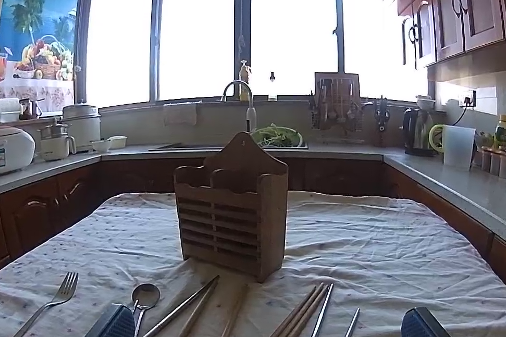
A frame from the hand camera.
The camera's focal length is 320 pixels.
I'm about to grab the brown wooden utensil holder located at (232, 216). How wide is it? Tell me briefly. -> It's about 6.2 inches across.
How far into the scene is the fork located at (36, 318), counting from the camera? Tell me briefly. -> The depth is 11.4 inches.
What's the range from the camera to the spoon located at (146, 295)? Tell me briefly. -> 14.0 inches.
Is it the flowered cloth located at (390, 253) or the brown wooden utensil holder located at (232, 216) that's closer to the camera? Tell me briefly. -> The closer one is the brown wooden utensil holder.
